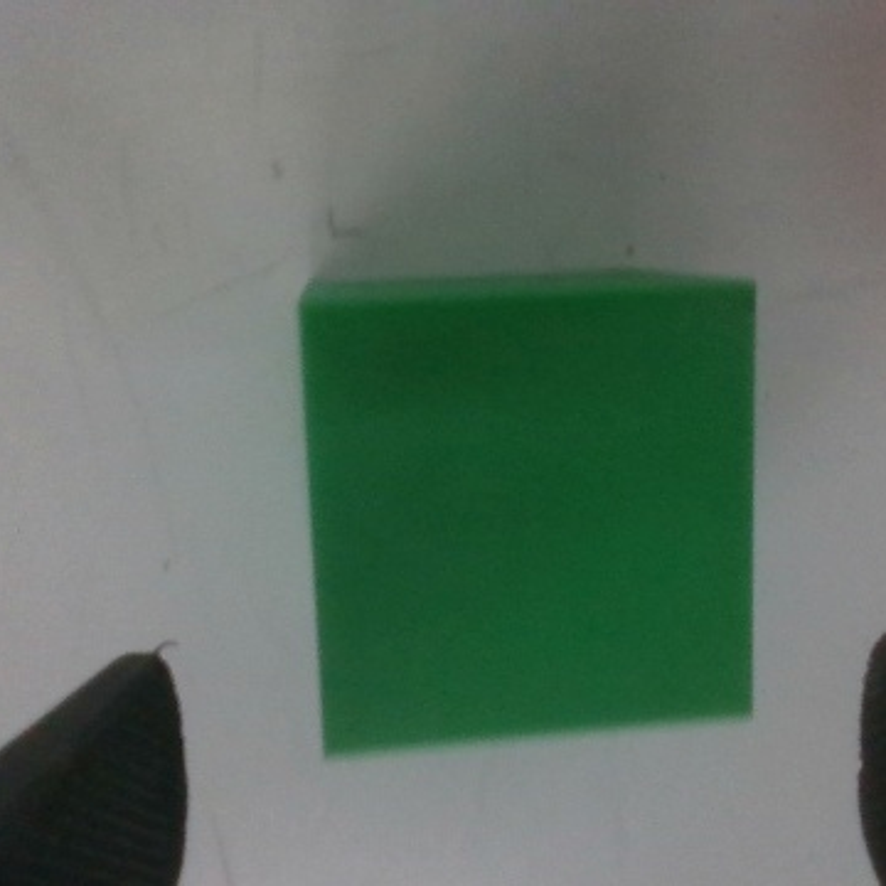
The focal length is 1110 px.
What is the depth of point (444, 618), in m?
0.13
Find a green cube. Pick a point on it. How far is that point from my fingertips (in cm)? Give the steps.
Where the fingertips would meet: at (518, 733), depth ≈ 11.9 cm
Green cube: at (532, 505), depth ≈ 13.2 cm
Ahead = object depth - fingertip depth = 13.2 - 11.9 = 1.3 cm
Right of the fingertips ≈ 0.2 cm
Down from the fingertips ≈ -2.4 cm
Total distance = sqrt(ahead^2 + right^2 + down^2) = sqrt(1.3^2 + 0.2^2 + (-2.4)^2) = 2.7 cm
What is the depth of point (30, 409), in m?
0.16
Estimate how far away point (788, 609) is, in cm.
18.8
